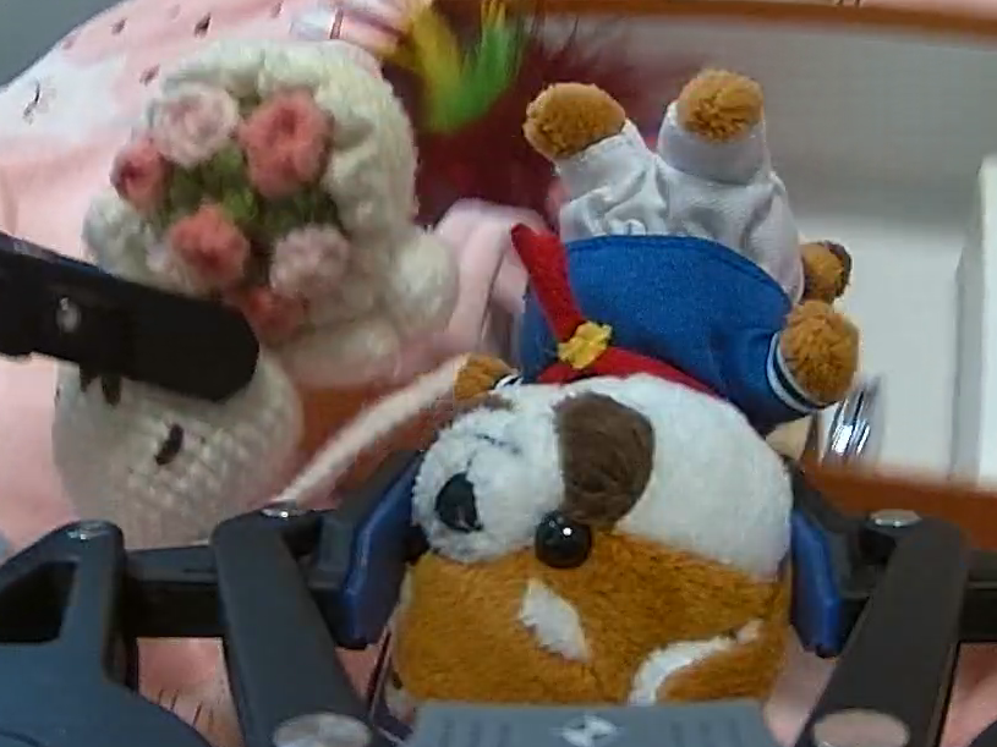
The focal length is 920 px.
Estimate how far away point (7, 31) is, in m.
1.19
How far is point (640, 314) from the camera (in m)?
0.13
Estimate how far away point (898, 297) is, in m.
0.39
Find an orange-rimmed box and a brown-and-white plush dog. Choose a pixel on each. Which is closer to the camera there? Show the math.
Orange-rimmed box: pixel (931, 147), depth ≈ 40.3 cm
Brown-and-white plush dog: pixel (606, 528), depth ≈ 10.1 cm
Comparison: 10.1 < 40.3
Closer to the camera: brown-and-white plush dog
